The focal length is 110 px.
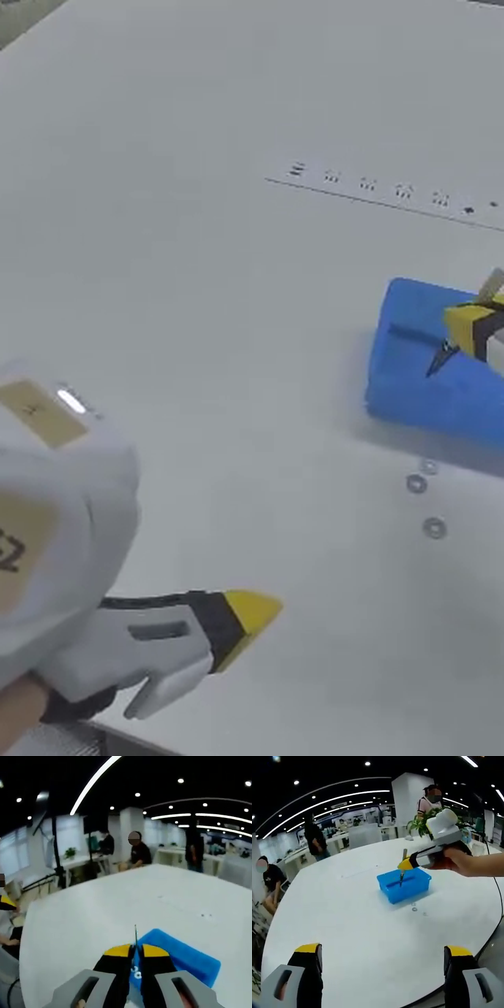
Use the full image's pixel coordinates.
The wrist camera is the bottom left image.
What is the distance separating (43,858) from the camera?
10.106 ft

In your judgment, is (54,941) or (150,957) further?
(54,941)

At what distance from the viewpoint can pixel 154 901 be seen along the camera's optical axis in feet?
1.436

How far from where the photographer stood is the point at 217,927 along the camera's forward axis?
236mm

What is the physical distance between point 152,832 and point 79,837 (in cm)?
324.3

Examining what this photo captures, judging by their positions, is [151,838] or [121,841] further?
[151,838]

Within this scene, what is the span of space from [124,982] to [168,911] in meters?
0.353

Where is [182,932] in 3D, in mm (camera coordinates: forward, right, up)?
(259, 158, -140)

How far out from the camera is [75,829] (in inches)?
136.51

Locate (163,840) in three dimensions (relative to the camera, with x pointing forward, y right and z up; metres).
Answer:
(5.118, 1.821, 2.138)

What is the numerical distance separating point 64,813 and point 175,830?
17.146 ft

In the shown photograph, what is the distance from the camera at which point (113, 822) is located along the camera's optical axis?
4041 mm

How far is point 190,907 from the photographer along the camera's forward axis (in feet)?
1.194

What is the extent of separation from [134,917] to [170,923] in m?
0.121

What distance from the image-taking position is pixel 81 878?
2.451 metres

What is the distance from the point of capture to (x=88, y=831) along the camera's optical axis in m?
1.637

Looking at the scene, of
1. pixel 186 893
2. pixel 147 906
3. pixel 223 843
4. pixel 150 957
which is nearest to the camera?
pixel 150 957
